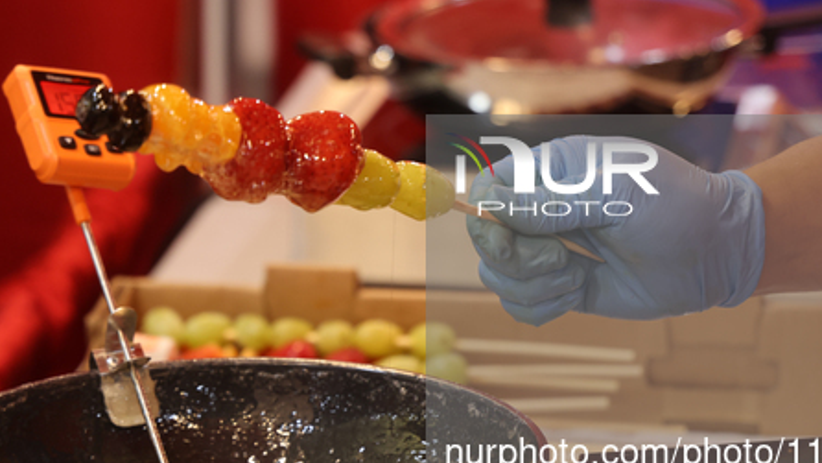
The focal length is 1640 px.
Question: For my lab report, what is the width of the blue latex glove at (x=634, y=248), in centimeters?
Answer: about 9.1 cm

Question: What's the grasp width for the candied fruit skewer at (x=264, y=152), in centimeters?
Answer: about 4.2 cm

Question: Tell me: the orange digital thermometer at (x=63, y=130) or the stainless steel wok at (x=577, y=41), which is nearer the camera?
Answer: the orange digital thermometer

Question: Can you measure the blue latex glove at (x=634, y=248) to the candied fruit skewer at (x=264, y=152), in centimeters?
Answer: about 21.6 cm

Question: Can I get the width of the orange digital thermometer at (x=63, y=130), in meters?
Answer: about 0.047 m

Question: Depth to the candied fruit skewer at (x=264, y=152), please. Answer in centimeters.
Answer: about 72.4 cm

